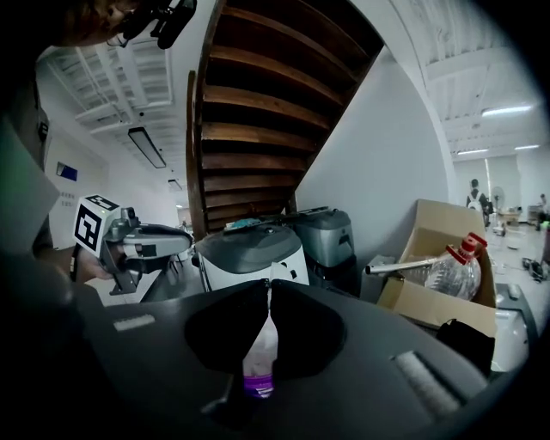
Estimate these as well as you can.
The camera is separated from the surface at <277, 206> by 207 cm.
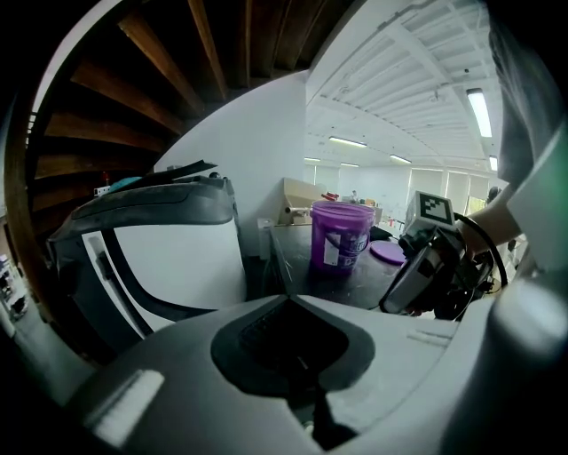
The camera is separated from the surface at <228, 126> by 112 cm.
